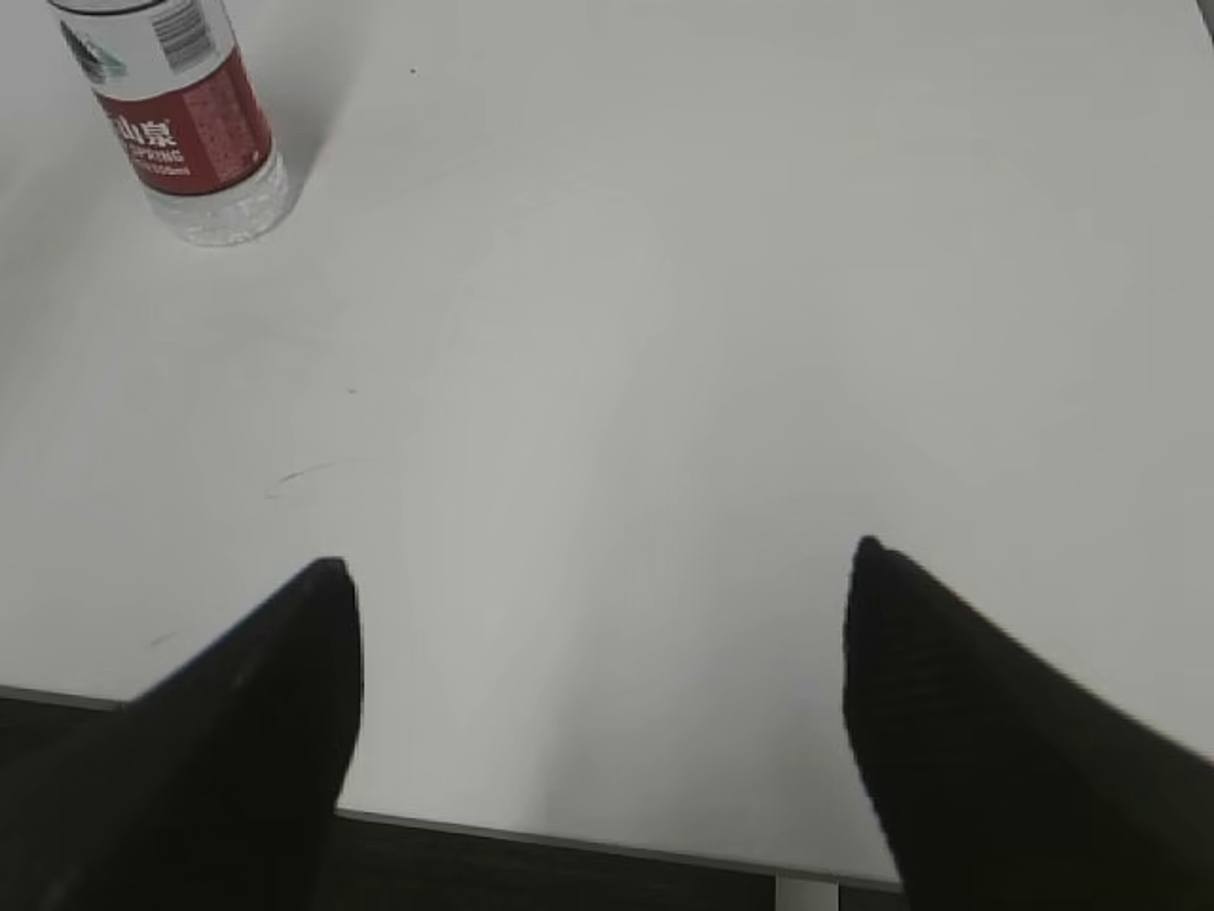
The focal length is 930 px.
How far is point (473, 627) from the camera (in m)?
0.34
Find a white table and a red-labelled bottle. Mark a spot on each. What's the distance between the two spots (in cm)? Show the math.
White table: pixel (719, 302), depth ~ 42.7 cm
Red-labelled bottle: pixel (181, 114), depth ~ 37.9 cm
Offset across the image ~ 23.4 cm
Depth offset = 42.7 - 37.9 = 4.8 cm
Distance = sqrt(offset across the image**2 + depth offset**2) = sqrt(23.4**2 + 4.8**2) = 23.9 cm
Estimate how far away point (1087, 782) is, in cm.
7.0
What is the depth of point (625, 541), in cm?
36.1
